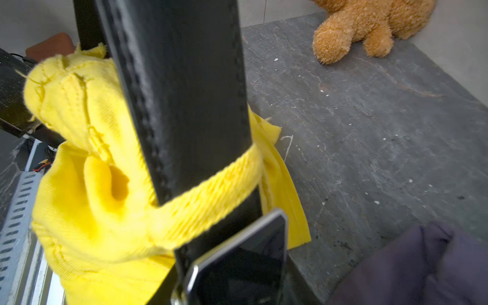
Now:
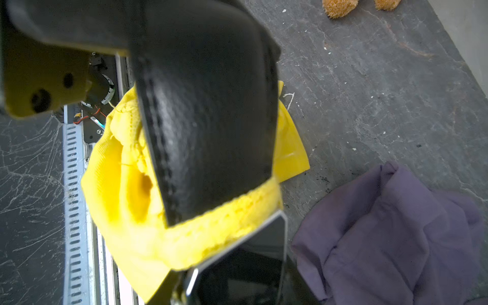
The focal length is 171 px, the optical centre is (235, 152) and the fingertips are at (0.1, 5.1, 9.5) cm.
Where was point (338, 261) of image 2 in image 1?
out of view
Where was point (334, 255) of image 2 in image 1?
out of view
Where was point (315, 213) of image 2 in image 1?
[339, 299]
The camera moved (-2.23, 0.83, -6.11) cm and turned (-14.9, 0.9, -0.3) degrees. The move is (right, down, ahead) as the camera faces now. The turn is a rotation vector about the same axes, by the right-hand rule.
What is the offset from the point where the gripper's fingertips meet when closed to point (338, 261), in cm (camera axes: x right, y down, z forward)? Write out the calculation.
Match in image 1: out of view, so can't triangulate
Depth by eye: about 26.7 cm
Right of the camera: about 16.2 cm
Down from the camera: about 15.9 cm
From the fingertips = (right, down, depth) - fingertips = (16.2, 15.9, 26.7) - (0.1, 5.1, 9.5) = (16.1, 10.8, 17.2) cm
Between the fingers? no
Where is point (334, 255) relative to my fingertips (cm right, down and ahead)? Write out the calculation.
Match in image 1: out of view, so can't triangulate
Depth by eye: about 27.3 cm
Right of the camera: about 15.9 cm
Down from the camera: about 15.3 cm
From the fingertips = (right, down, depth) - fingertips = (15.9, 15.3, 27.3) - (0.1, 5.1, 9.5) = (15.8, 10.2, 17.8) cm
Between the fingers? no
